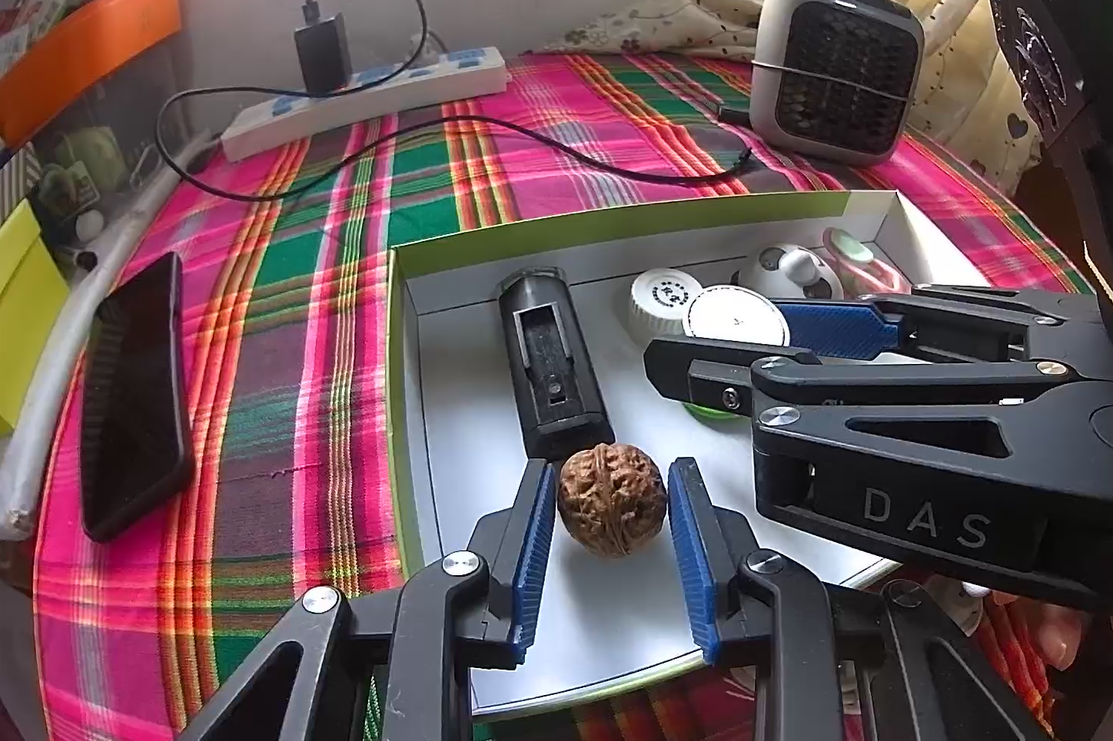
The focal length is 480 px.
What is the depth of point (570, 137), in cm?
28.2
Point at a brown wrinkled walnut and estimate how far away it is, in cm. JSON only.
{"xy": [612, 500], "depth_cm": 10.9}
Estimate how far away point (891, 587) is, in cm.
6.6
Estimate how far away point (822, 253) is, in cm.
21.2
